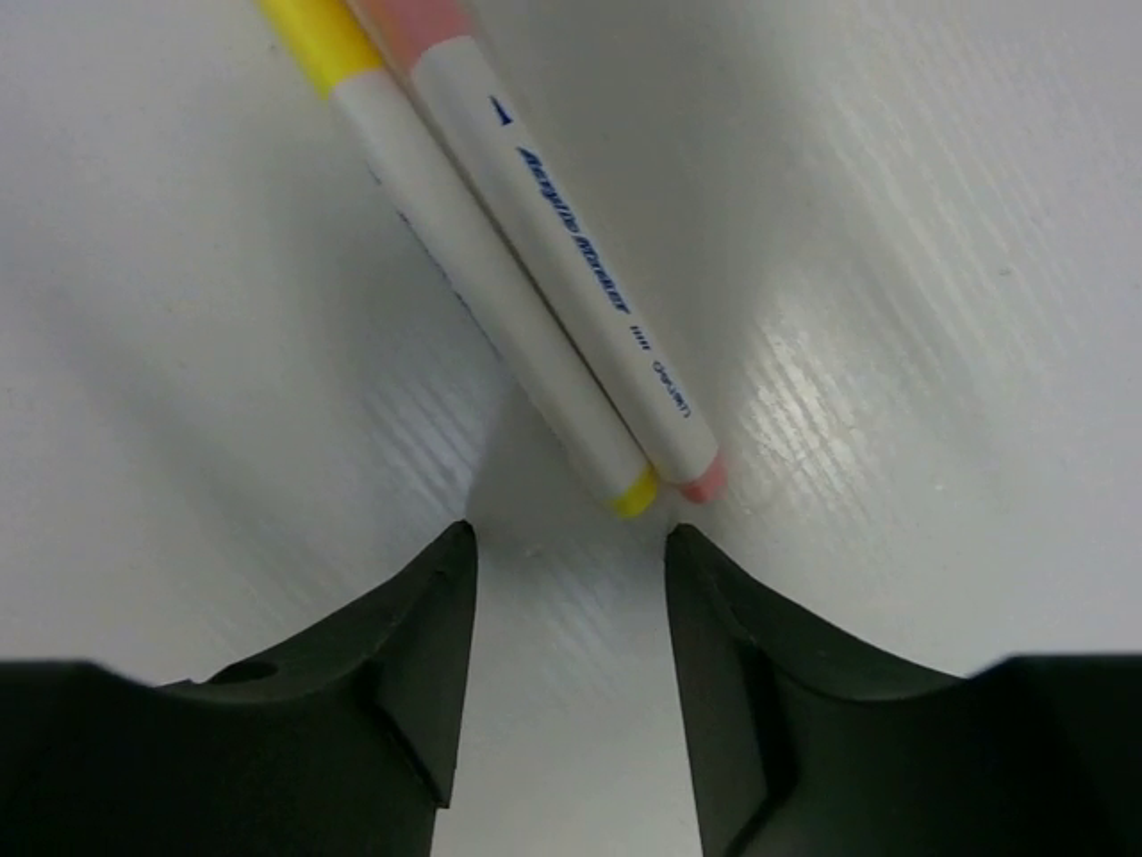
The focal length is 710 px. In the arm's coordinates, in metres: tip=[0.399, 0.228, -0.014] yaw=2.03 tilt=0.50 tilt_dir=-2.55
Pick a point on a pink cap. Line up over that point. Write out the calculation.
Pink cap: pixel (707, 486)
Going straight down, the gripper lands at: (571, 534)
Offset right in the image ~ 0.027 m
Offset up in the image ~ 0.014 m
Image right, in the arm's axes = (cos(yaw), sin(yaw)) = (cos(2.03), sin(2.03)) = (-0.443, 0.896)
Image up, in the arm's axes = (-sin(yaw), cos(yaw)) = (-0.896, -0.443)
Move = offset right * image right + offset up * image up = 0.027 * (-0.443, 0.896) + 0.014 * (-0.896, -0.443) = (-0.025, 0.018) m
Target = tip + move = (0.399, 0.228) + (-0.025, 0.018) = (0.374, 0.246) m
Distance to move = sqrt((-0.025)**2 + 0.018**2) = 0.031 m
Already lined up (within 0.02 m)? 0.031 >= 0.02, so no
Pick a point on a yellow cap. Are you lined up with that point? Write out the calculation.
Yellow cap: pixel (639, 495)
Going straight down, the gripper lands at: (571, 534)
Offset right in the image ~ 0.014 m
Offset up in the image ~ 0.012 m
Image right, in the arm's axes = (cos(yaw), sin(yaw)) = (cos(2.03), sin(2.03)) = (-0.443, 0.896)
Image up, in the arm's axes = (-sin(yaw), cos(yaw)) = (-0.896, -0.443)
Move = offset right * image right + offset up * image up = 0.014 * (-0.443, 0.896) + 0.012 * (-0.896, -0.443) = (-0.017, 0.007) m
Target = tip + move = (0.399, 0.228) + (-0.017, 0.007) = (0.382, 0.235) m
Distance to move = sqrt((-0.017)**2 + 0.007**2) = 0.018 m
Lined up (within 0.02 m)? 0.018 < 0.02, so yes
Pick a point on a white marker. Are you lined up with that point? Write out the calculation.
White marker: pixel (331, 45)
Going straight down, the gripper lands at: (571, 534)
Offset right in the image ~ -0.038 m
Offset up in the image ~ 0.093 m
Image right, in the arm's axes = (cos(yaw), sin(yaw)) = (cos(2.03), sin(2.03)) = (-0.443, 0.896)
Image up, in the arm's axes = (-sin(yaw), cos(yaw)) = (-0.896, -0.443)
Move = offset right * image right + offset up * image up = -0.038 * (-0.443, 0.896) + 0.093 * (-0.896, -0.443) = (-0.066, -0.075) m
Target = tip + move = (0.399, 0.228) + (-0.066, -0.075) = (0.333, 0.153) m
Distance to move = sqrt((-0.066)**2 + (-0.075)**2) = 0.100 m
Lined up (within 0.02 m)? 0.100 >= 0.02, so no
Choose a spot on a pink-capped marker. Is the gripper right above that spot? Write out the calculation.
Pink-capped marker: pixel (425, 34)
Going straight down, the gripper lands at: (571, 534)
Offset right in the image ~ -0.022 m
Offset up in the image ~ 0.095 m
Image right, in the arm's axes = (cos(yaw), sin(yaw)) = (cos(2.03), sin(2.03)) = (-0.443, 0.896)
Image up, in the arm's axes = (-sin(yaw), cos(yaw)) = (-0.896, -0.443)
Move = offset right * image right + offset up * image up = -0.022 * (-0.443, 0.896) + 0.095 * (-0.896, -0.443) = (-0.075, -0.062) m
Target = tip + move = (0.399, 0.228) + (-0.075, -0.062) = (0.324, 0.166) m
Distance to move = sqrt((-0.075)**2 + (-0.062)**2) = 0.097 m
Lined up (within 0.02 m)? 0.097 >= 0.02, so no
